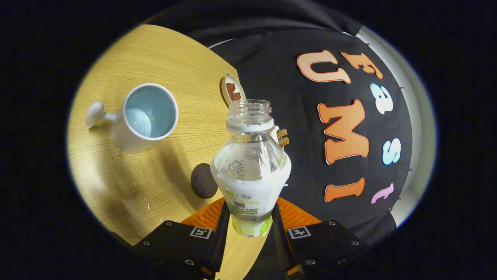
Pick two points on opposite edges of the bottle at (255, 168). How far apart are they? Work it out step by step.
Real span ≈ 5.5 cm
Opposite edges: (214, 155), (287, 179)
Span in the image = √((287 - 214)² + (179 - 155)²) = 77 px
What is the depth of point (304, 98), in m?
0.57
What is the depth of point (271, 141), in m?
0.09
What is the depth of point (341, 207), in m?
0.57
